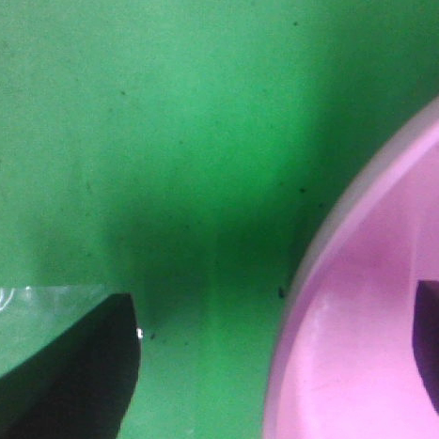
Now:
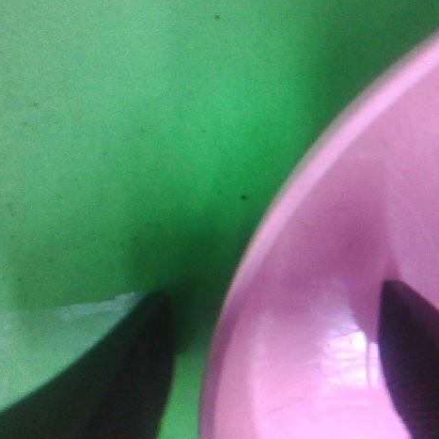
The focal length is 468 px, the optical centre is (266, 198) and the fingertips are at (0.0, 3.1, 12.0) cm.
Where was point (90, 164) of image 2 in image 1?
[167, 150]
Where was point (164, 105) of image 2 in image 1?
[239, 101]
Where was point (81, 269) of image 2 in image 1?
[148, 247]
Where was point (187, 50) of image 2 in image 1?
[267, 51]
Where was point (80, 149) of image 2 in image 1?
[159, 137]
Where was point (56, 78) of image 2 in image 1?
[144, 70]
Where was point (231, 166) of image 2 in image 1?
[294, 161]
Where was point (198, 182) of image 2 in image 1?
[262, 174]
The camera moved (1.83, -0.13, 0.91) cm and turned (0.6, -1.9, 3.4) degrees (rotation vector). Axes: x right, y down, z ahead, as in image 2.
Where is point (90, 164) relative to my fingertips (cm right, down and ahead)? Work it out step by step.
Same point in image 1: (167, 150)
Lens distortion: small
With the camera's turn undone = (167, 150) rotated by (-0.6, 1.9, -3.4) degrees = (181, 161)
Disparity in x = 181 − 90 = 91 px
Pixels from centre = 181 − 266 = -85 px
Depth = (focal length × move right − pixels from centre × move ahead) ÷ disparity = (468 × 1.83 − (-85) × 0.91) ÷ 91 = (856.44 − (-77.35)) ÷ 91 = 933.79 ÷ 91 = 10.3 cm
Right of the camera = (x − centre x) × depth ÷ focal length = (90 − 266) × 10.3 ÷ 468 = -3.9 cm
Down from the camera = (y − centre y) × depth ÷ focal length = (164 − 198) × 10.3 ÷ 468 = -0.7 cm
From the fingertips = (right, down, depth) − fingertips = (-3.9, -0.7, 10.3) − (0.0, 3.1, 12.0) = (-3.9, -3.8, -1.7) cm
Is that point where the fingertips would close? no
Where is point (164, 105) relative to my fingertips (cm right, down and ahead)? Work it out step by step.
Same point in image 1: (239, 101)
Lens distortion: small
With the camera's turn undone = (239, 101) rotated by (-0.6, 1.9, -3.4) degrees = (249, 108)
Disparity in x = 249 − 164 = 85 px
Pixels from centre = 249 − 266 = -17 px
Depth = (focal length × move right − pixels from centre × move ahead) ÷ disparity = (468 × 1.83 − (-17) × 0.91) ÷ 85 = (856.44 − (-15.47)) ÷ 85 = 871.91 ÷ 85 = 10.3 cm
Right of the camera = (x − centre x) × depth ÷ focal length = (164 − 266) × 10.3 ÷ 468 = -2.2 cm
Down from the camera = (y − centre y) × depth ÷ focal length = (105 − 198) × 10.3 ÷ 468 = -2.0 cm
From the fingertips = (right, down, depth) − fingertips = (-2.2, -2.0, 10.3) − (0.0, 3.1, 12.0) = (-2.2, -5.1, -1.7) cm
Is that point where the fingertips would close? no
